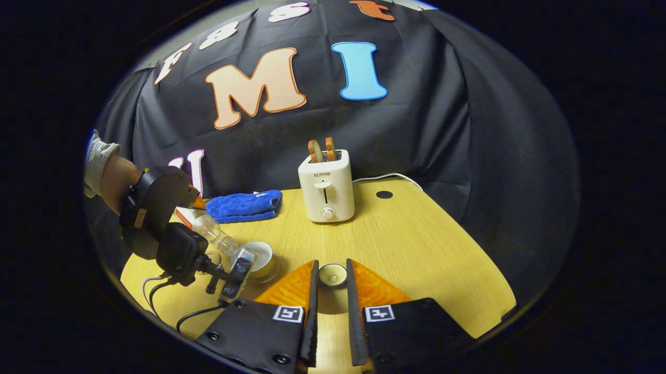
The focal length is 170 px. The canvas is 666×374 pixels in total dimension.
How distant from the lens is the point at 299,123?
0.561 meters

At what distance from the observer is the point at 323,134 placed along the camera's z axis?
0.582 m

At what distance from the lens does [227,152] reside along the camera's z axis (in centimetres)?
60.2

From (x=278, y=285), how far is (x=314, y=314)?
0.039 m

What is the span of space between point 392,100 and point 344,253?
0.560 m

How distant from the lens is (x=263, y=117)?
0.537 meters

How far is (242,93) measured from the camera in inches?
17.98

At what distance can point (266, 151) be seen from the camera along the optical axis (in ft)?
2.017

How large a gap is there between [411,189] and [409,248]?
1.026ft

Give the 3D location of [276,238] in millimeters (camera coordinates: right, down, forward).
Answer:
(-145, 134, 390)

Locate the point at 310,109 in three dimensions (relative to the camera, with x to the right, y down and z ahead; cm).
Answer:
(-8.5, -34.0, 53.1)

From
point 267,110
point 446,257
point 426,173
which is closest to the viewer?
point 446,257

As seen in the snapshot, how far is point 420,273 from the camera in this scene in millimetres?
230

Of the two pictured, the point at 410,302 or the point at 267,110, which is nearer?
the point at 410,302

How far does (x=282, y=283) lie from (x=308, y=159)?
1.400 feet

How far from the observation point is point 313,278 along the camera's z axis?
10.8 cm

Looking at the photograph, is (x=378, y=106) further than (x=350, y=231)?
Yes

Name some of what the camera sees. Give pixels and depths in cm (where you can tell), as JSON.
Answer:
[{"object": "cup", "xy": [260, 257]}, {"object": "lid", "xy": [332, 274], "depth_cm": 12.5}]
